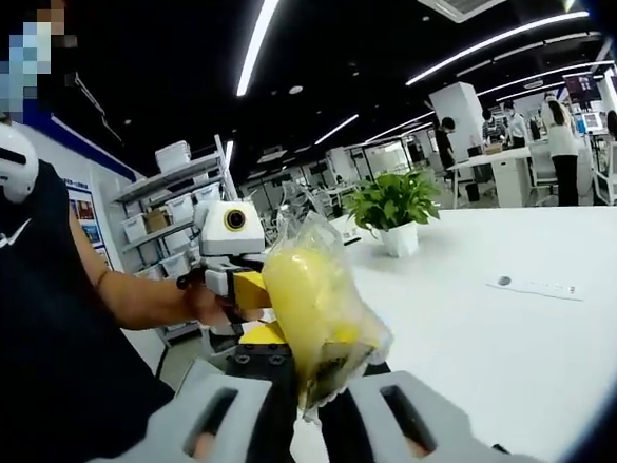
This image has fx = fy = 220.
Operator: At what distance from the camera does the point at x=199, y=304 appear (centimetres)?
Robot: Somewhere near 25.1 centimetres.
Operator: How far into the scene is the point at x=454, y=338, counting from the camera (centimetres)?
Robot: About 34.4 centimetres.
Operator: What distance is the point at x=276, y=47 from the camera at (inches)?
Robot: It's 76.3 inches away.
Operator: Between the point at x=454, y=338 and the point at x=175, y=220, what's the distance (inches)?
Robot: Close to 92.4 inches.
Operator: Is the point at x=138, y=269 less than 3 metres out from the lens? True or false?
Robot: True.
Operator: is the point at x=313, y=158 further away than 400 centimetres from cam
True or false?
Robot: True.
